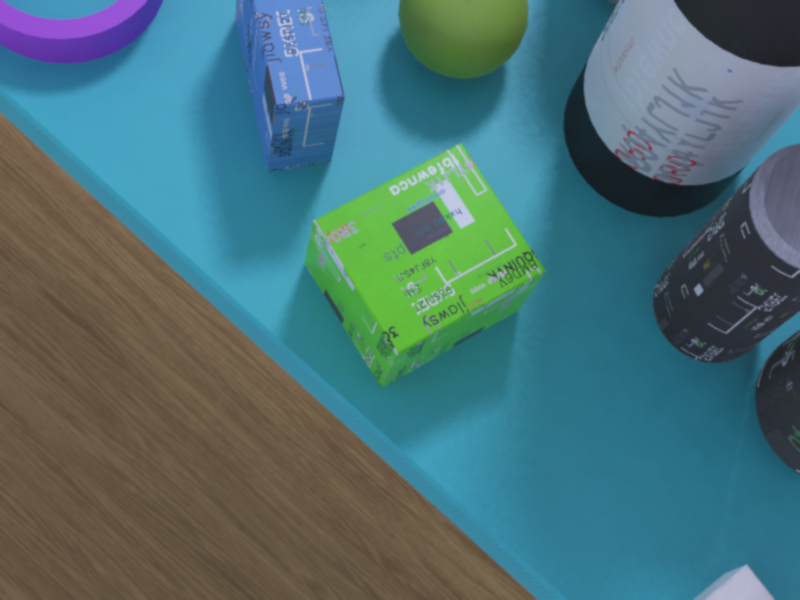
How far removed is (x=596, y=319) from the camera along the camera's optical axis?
2.214ft

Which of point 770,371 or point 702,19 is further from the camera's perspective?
point 770,371

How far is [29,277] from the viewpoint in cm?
156.8

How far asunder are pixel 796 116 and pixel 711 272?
15.7 centimetres

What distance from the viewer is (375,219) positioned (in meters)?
0.617

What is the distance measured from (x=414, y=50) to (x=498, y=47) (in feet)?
0.129

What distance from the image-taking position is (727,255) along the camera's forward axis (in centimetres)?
58.4

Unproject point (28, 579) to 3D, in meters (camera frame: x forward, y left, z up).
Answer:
(1.473, 0.370, -0.278)

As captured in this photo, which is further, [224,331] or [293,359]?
[224,331]

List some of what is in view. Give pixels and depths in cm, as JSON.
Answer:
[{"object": "can", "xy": [737, 268], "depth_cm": 58.1}]

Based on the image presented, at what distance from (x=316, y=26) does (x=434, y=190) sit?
0.085 m

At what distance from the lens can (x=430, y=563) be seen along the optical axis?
1.530 metres

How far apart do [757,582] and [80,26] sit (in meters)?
0.380

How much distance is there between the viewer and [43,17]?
0.686 m

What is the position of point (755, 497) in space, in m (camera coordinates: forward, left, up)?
(0.659, -0.158, -0.088)

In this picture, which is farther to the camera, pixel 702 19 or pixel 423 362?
pixel 423 362

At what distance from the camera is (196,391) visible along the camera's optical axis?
1554mm

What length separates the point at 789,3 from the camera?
0.508 meters
